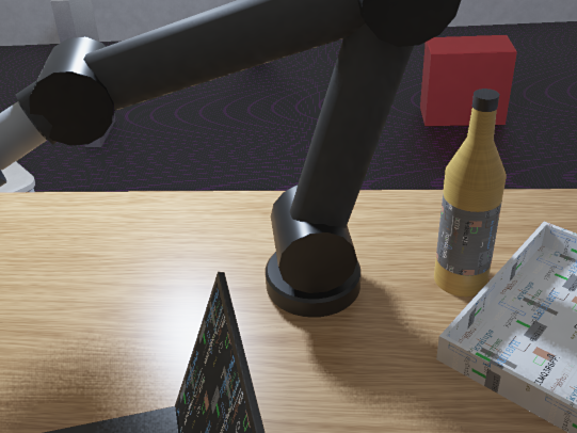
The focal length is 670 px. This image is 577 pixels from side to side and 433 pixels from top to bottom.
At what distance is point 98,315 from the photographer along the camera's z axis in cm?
97.0

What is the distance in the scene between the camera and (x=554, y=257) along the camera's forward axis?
1038 millimetres

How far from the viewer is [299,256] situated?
0.90 meters

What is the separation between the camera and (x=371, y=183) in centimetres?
273.4

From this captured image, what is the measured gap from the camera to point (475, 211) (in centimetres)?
89.1

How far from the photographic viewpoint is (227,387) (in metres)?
0.64

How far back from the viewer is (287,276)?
3.002ft

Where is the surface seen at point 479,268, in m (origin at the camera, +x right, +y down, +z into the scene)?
(0.263, 0.071, 0.950)

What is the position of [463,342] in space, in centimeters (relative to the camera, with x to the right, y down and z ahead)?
(22.9, 16.6, 90.6)

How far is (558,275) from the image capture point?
100.5 centimetres

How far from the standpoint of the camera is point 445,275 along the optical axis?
97.4 cm

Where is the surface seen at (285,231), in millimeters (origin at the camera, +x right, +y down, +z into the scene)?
(-5, 21, 909)

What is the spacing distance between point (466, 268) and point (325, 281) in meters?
0.20
